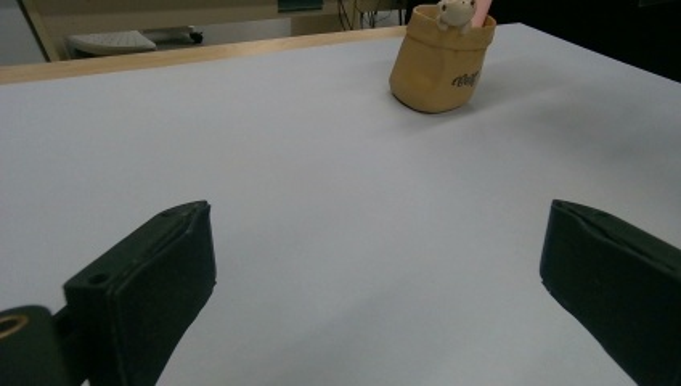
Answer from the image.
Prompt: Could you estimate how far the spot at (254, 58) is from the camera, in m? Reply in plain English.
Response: From the lens, the spot at (254, 58) is about 0.382 m away.

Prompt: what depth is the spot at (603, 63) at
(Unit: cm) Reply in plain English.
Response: The z-distance from the camera to the spot at (603, 63) is 49.4 cm.

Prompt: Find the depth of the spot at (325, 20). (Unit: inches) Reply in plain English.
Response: The spot at (325, 20) appears at a camera distance of 65.1 in.

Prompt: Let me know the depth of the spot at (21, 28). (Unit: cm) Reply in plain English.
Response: The spot at (21, 28) sits 100.4 cm from the camera.

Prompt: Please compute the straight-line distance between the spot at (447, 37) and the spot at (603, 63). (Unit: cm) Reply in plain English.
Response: The segment joining the spot at (447, 37) and the spot at (603, 63) has a length of 36.2 cm.

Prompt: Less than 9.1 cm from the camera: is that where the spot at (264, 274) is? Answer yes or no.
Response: No.

